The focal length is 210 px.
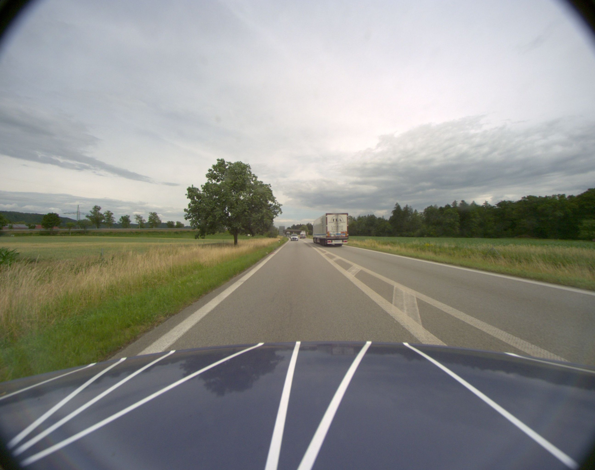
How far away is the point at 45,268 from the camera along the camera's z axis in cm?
801

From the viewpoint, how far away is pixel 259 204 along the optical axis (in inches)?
1025

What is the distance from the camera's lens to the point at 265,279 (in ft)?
26.0

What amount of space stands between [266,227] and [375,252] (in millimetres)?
13803

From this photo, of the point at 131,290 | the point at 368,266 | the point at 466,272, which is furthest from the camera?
the point at 368,266

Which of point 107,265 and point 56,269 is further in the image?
point 107,265

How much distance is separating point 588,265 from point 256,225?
24513 millimetres

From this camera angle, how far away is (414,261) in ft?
39.5

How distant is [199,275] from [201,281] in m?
1.89

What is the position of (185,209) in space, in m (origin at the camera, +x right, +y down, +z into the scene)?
(-13.17, -3.18, 24.27)

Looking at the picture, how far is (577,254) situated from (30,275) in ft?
79.0

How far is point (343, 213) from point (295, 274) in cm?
1525

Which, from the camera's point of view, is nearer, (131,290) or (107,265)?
(131,290)

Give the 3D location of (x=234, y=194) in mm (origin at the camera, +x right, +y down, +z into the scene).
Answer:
(-7630, -5024, 24695)

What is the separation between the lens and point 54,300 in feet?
16.6

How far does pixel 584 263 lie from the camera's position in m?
10.6

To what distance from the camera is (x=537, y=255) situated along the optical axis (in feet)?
40.0

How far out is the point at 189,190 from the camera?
24409 millimetres

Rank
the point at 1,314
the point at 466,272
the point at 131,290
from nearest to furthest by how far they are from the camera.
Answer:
the point at 1,314, the point at 131,290, the point at 466,272

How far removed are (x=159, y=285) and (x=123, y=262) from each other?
674cm

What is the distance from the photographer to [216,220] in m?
23.1

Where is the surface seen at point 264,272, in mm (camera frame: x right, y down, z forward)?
(-1554, 1583, 9454)

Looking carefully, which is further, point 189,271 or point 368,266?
point 368,266
